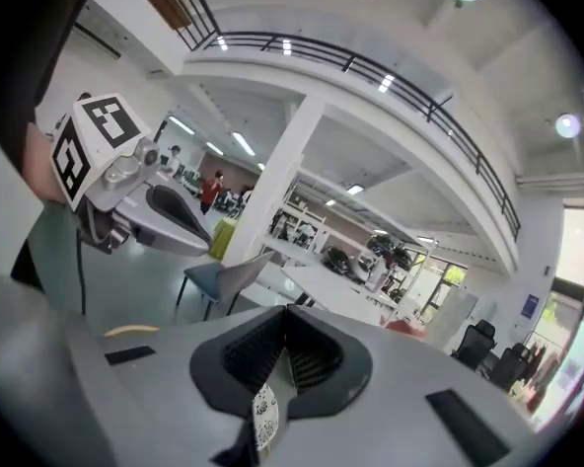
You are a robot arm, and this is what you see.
Prompt: hey which is further back, the spot at (297, 356) or the spot at (198, 236)
Reply in plain English.
Response: The farther one is the spot at (198, 236).

Prompt: hey which is further back, the spot at (182, 212) or the spot at (282, 314)
Reply in plain English.
Response: The farther one is the spot at (182, 212).

Prompt: hey which is further back, the spot at (255, 339) or the spot at (281, 318)
Reply in plain English.
Response: The farther one is the spot at (281, 318).

Prompt: Estimate the camera's range to the spot at (273, 322). Use cm. Reply in plain English.
Response: About 9.0 cm from the camera.

Prompt: What is the direct line distance between the spot at (282, 314) and the spot at (198, 236)? Use cm. Reply in plain English.
Response: Best guess: 10.0 cm.

Prompt: how far apart the spot at (182, 212) and the spot at (255, 339)
Use cm. Reply in plain English.
Response: ~12.5 cm

